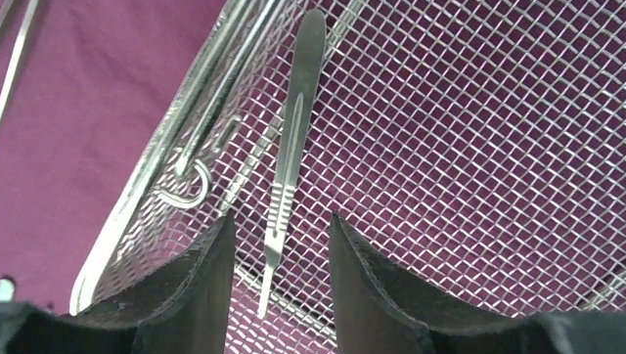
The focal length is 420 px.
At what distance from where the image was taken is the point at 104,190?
19.6 cm

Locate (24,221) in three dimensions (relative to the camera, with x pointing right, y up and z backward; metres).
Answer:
(-0.148, -0.023, -0.205)

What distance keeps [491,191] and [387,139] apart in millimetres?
48

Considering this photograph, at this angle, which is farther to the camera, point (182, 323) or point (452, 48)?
point (452, 48)

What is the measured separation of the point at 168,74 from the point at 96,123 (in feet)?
0.141

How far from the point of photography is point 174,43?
17.5cm

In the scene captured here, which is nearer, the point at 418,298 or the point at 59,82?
the point at 418,298

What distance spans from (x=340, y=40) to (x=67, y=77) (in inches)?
4.85

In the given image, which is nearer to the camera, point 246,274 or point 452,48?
point 452,48

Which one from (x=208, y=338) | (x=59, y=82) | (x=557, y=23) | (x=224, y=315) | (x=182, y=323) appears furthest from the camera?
(x=59, y=82)

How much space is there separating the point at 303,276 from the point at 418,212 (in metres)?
0.060

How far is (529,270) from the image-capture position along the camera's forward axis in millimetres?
187

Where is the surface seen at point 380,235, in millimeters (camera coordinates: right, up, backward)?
(30, -26, -191)

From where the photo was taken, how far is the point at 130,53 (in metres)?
0.178

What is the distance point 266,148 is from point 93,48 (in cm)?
8.8

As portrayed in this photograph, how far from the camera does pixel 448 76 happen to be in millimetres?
170

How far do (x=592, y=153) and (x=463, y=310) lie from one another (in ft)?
0.444

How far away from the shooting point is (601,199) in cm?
17.7

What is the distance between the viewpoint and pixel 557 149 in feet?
0.570

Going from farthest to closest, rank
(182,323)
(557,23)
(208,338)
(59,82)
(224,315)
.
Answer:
(59,82) → (557,23) → (224,315) → (208,338) → (182,323)

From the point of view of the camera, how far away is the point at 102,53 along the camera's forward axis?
179mm

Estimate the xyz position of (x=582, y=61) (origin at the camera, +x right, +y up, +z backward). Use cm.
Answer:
(10.1, 4.3, -16.4)

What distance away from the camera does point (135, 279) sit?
0.534 feet
